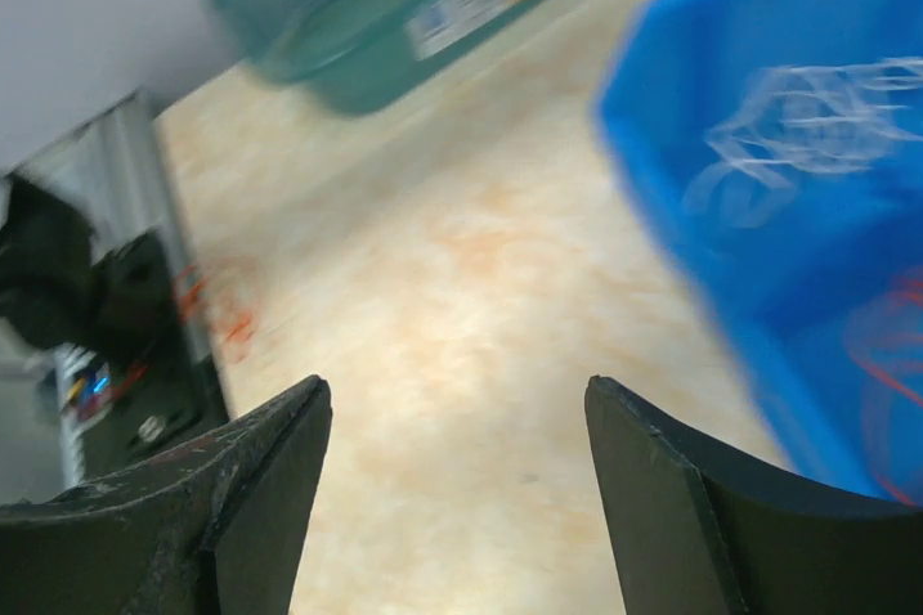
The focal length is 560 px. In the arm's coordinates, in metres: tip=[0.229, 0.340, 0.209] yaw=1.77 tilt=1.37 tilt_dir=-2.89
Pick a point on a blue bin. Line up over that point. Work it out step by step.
Blue bin: at (810, 119)
Where the gripper would land: (554, 503)
Offset right in the image ≈ 0.180 m
Offset up in the image ≈ 0.217 m
Image right, in the arm's axes = (cos(yaw), sin(yaw)) = (cos(1.77), sin(1.77)) = (-0.198, 0.980)
Image up, in the arm's axes = (-sin(yaw), cos(yaw)) = (-0.980, -0.198)
Move = offset right × image right + offset up × image up = 0.180 × (-0.198, 0.980) + 0.217 × (-0.980, -0.198) = (-0.248, 0.133) m
New position = tip + move = (0.229, 0.340) + (-0.248, 0.133) = (-0.019, 0.473) m
Length of the move = √((-0.248)² + 0.133²) = 0.281 m
Lined up before the move (within 0.02 m)? 0.281 ≥ 0.02, so no
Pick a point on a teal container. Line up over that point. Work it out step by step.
Teal container: at (359, 48)
Where the gripper would land: (554, 503)
Offset right in the image ≈ -0.108 m
Offset up in the image ≈ 0.305 m
Image right, in the arm's axes = (cos(yaw), sin(yaw)) = (cos(1.77), sin(1.77)) = (-0.198, 0.980)
Image up, in the arm's axes = (-sin(yaw), cos(yaw)) = (-0.980, -0.198)
Move = offset right × image right + offset up × image up = -0.108 × (-0.198, 0.980) + 0.305 × (-0.980, -0.198) = (-0.278, -0.166) m
New position = tip + move = (0.229, 0.340) + (-0.278, -0.166) = (-0.049, 0.174) m
Length of the move = √((-0.278)² + (-0.166)²) = 0.324 m
Lined up before the move (within 0.02 m)? 0.324 ≥ 0.02, so no
